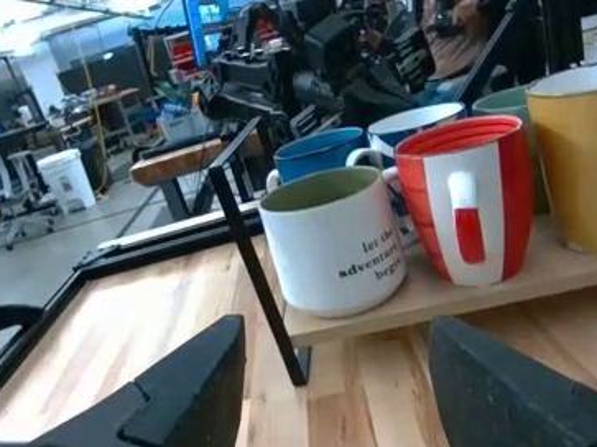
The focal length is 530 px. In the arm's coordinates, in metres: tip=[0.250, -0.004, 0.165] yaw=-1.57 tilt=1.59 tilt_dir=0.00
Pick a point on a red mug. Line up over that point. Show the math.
Red mug: pixel (467, 202)
Where the gripper would land: below the image
Offset right in the image ≈ 0.082 m
Offset up in the image ≈ 0.217 m
Image right, in the arm's axes = (cos(yaw), sin(yaw)) = (cos(-1.57), sin(-1.57)) = (0.001, -1.000)
Image up, in the arm's axes = (-sin(yaw), cos(yaw)) = (1.000, 0.001)
Move = offset right × image right + offset up × image up = 0.082 × (0.001, -1.000) + 0.217 × (1.000, 0.001) = (0.217, -0.082) m
Target = tip + move = (0.250, -0.004) + (0.217, -0.082) = (0.467, -0.086) m
Length of the move = √(0.217² + (-0.082)²) = 0.232 m
Lined up before the move (within 0.02 m)? 0.232 ≥ 0.02, so no
